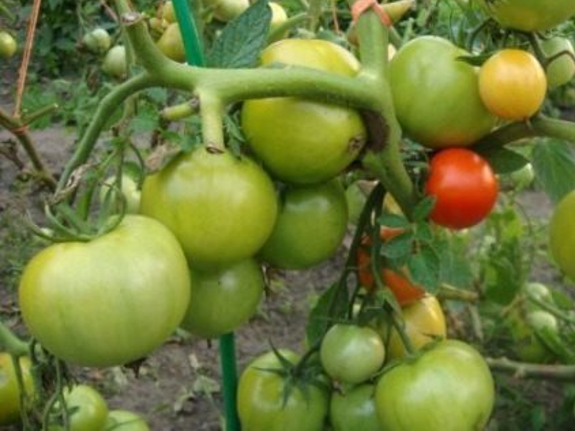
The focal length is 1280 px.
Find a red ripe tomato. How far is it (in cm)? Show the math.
Position in the image: (461, 188)
Endpoints: (458, 147), (463, 228)
Apparent span = sqrt((463 - 458)**2 + (228 - 147)**2) = 81 px
Actual span ~ 4.4 cm
Distance = focal length * actual span / apparent span = 1280 * 4.4 / 81 = 69.5 cm
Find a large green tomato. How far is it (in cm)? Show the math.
Position in the image: (106, 293)
Endpoints: (26, 323), (185, 265)
Apparent span = sqrt((185 - 26)**2 + (323 - 265)**2) = 169 px
Actual span ~ 7.8 cm
Distance = focal length * actual span / apparent span = 1280 * 7.8 / 169 = 59.1 cm
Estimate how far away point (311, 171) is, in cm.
64.9
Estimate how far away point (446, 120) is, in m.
0.690
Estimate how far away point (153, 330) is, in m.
0.596
